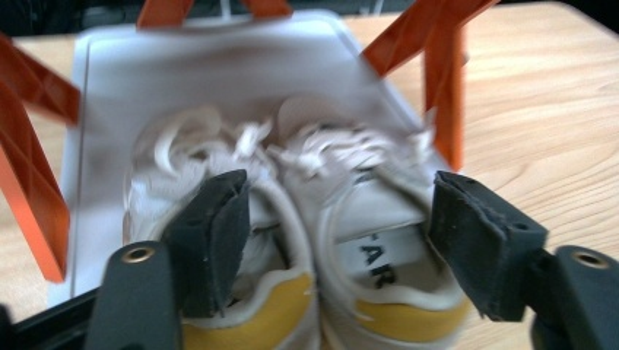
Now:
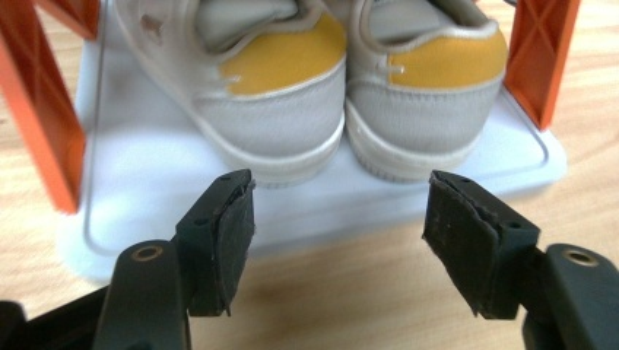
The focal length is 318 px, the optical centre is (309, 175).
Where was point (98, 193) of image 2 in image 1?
[82, 261]
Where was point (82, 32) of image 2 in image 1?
[64, 121]
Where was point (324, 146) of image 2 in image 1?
hidden
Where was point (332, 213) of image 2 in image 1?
hidden
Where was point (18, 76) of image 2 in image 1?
[17, 178]
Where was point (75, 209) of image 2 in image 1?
[62, 278]
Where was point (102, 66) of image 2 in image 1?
[83, 148]
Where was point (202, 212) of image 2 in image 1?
on the gripper
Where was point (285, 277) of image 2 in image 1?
hidden
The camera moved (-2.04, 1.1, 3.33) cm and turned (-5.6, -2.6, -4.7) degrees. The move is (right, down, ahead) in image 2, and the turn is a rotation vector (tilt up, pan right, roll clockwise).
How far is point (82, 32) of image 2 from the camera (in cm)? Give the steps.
In image 1: (64, 121)
Lens distortion: small
Without the rotation = (64, 121) rotated by (5.6, 2.6, 4.7) degrees = (87, 71)
Disparity in y = 71 - 32 = 39 px
Pixels from centre = 71 - 175 = -104 px
Depth = (focal length · move down - pixels from centre · move ahead) / disparity = (318 · 1.1 - (-104) · 3.33) / 39 = (349.8 - (-346.32)) / 39 = 696.12 / 39 = 17.8 cm
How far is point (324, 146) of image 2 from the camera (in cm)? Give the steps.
In image 1: hidden, so can't triangulate
Depth ≈ 13.3 cm
